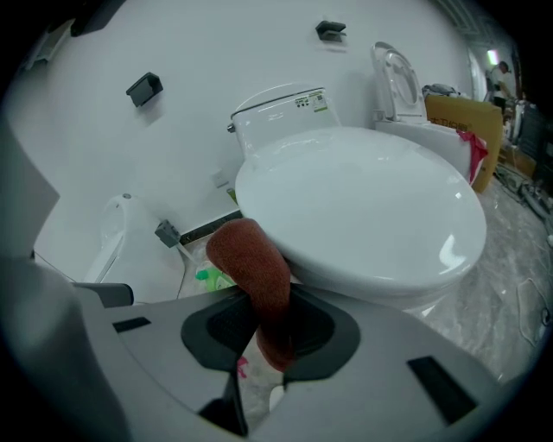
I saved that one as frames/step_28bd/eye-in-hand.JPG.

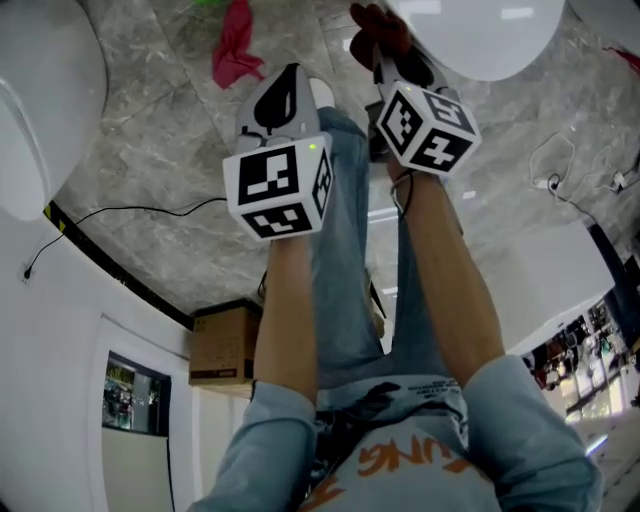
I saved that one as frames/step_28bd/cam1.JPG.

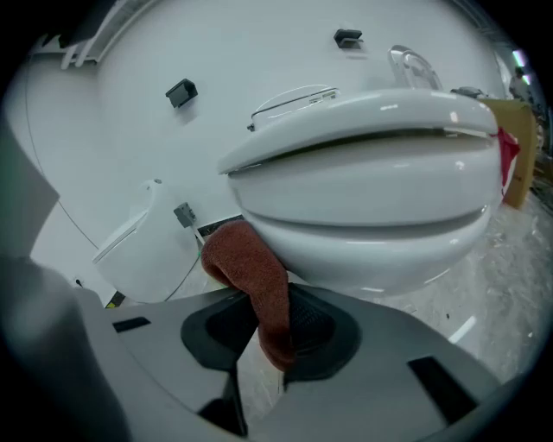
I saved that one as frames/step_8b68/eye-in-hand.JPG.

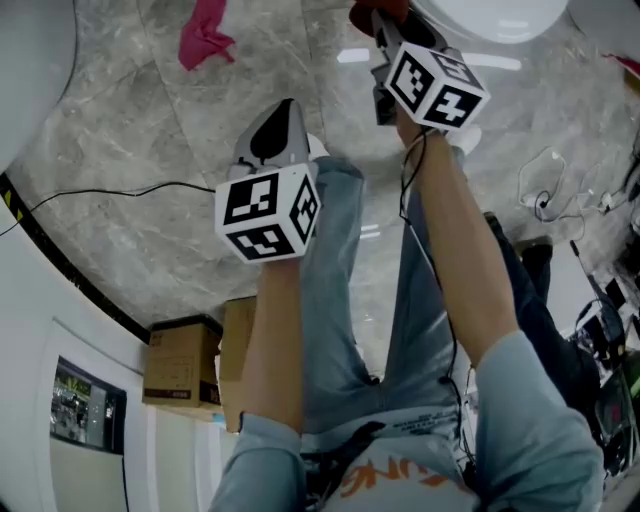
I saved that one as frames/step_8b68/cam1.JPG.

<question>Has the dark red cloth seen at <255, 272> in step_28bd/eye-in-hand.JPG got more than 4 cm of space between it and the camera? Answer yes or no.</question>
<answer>Yes.</answer>
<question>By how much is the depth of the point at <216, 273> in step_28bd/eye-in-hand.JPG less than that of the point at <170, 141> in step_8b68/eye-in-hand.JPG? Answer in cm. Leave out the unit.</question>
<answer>29.3</answer>
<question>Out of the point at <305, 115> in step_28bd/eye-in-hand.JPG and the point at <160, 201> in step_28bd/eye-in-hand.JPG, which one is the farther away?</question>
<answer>point at <160, 201> in step_28bd/eye-in-hand.JPG</answer>
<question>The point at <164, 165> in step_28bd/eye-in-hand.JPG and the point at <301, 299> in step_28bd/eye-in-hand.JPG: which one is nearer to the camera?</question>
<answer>point at <301, 299> in step_28bd/eye-in-hand.JPG</answer>
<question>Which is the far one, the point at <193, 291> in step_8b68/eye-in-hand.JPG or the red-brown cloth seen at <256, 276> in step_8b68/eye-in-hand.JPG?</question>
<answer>point at <193, 291> in step_8b68/eye-in-hand.JPG</answer>
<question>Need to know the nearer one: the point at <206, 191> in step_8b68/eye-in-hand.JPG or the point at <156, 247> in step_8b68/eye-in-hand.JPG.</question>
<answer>point at <156, 247> in step_8b68/eye-in-hand.JPG</answer>
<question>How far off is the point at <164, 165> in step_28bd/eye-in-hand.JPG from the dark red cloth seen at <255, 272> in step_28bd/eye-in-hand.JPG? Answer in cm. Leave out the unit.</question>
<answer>96.2</answer>
